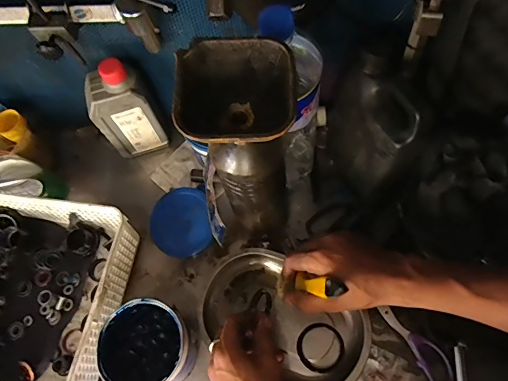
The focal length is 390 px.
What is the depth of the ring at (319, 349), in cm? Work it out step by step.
Endpoints: (320, 322), (320, 373)
Real size ≈ 6.6 cm
Size in pixels = 373 − 322 = 51 px
Depth = focal length × real size / size in pixels = 390 × 6.6 / 51 = 50.5 cm
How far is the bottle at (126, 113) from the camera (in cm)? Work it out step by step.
Endpoints: (101, 60), (148, 153)
Real size ≈ 15.0 cm
Size in pixels = √((148 − 101)² + (153 − 60)²) = 104 px
Depth = focal length × real size / size in pixels = 390 × 15.0 / 104 = 56.2 cm
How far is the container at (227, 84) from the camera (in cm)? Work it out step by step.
Endpoints: (174, 90), (297, 90)
Real size ≈ 10.1 cm
Size in pixels = 297 − 174 = 123 px
Depth = focal length × real size / size in pixels = 390 × 10.1 / 123 = 32.0 cm
